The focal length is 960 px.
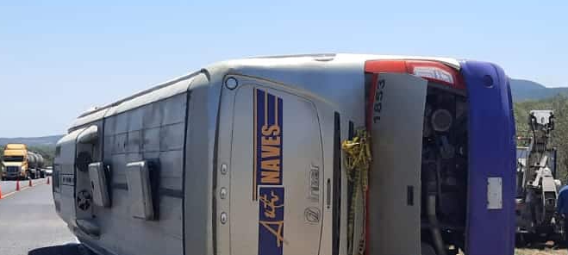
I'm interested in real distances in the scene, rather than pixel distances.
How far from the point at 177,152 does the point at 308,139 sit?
1268 mm

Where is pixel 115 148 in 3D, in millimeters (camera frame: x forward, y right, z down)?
(11697, -2031, 259)

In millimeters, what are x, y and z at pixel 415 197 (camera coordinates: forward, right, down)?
(7988, 1103, 591)

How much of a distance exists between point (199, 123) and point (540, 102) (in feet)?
199

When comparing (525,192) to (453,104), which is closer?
(453,104)

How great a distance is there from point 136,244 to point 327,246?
10.2ft

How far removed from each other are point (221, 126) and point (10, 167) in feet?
200

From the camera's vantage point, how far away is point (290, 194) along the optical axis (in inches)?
308

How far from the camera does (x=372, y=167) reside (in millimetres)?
8072

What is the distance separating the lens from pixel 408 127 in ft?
26.2

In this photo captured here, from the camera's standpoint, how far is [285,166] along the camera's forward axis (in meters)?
7.81

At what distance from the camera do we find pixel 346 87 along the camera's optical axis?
799cm

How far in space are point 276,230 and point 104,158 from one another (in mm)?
5192

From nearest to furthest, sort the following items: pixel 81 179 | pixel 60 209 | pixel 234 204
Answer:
pixel 234 204, pixel 81 179, pixel 60 209

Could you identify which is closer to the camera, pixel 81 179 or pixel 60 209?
pixel 81 179

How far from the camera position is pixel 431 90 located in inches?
334

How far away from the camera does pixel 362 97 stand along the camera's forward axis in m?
8.00

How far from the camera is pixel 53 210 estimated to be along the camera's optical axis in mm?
28218

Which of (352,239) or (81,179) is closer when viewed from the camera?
(352,239)

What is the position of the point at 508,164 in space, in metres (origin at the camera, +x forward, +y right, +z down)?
(8.15, 1.93, 0.31)

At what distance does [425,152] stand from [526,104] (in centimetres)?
6611

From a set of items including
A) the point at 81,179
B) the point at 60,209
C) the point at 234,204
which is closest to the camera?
the point at 234,204

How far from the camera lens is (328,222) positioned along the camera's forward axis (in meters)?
7.90
